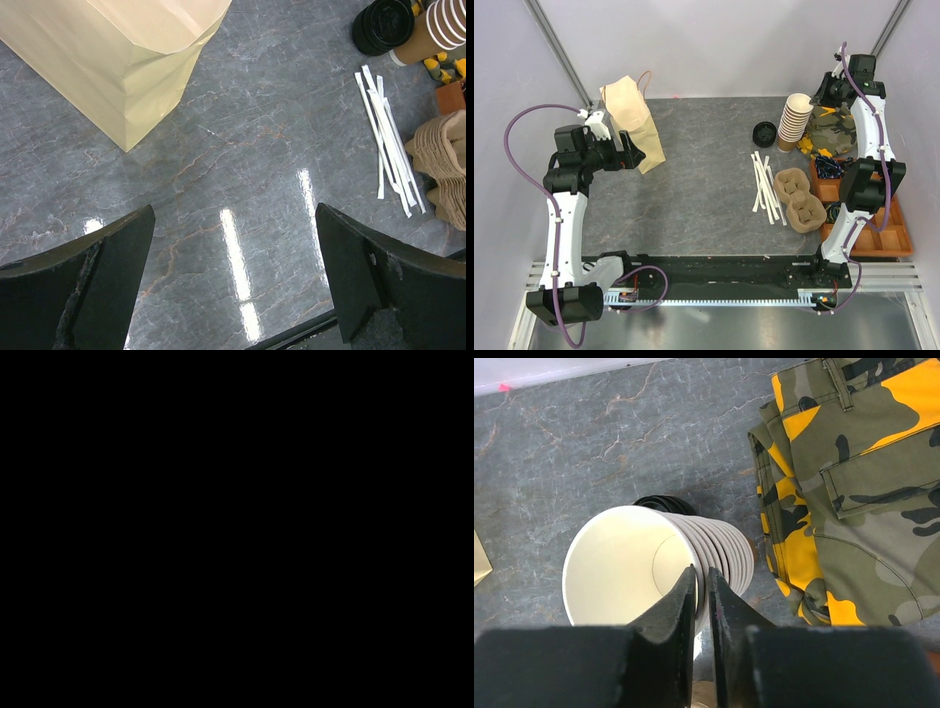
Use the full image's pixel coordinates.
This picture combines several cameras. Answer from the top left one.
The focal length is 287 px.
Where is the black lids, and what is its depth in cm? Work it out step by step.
Location: (384, 25)
Endpoints: (351, 28), (413, 28)
Span in pixels = 413 − 351 = 62 px
Real span ≈ 10.6 cm
Distance = focal length × real span ÷ span in pixels = 287 × 10.6 ÷ 62 = 49.1 cm
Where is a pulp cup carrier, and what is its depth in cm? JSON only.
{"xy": [444, 164], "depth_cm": 48.2}
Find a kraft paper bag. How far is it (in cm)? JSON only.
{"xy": [108, 58], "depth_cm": 14.9}
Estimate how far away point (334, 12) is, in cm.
53.5
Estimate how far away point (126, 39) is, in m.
0.131
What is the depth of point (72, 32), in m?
0.152
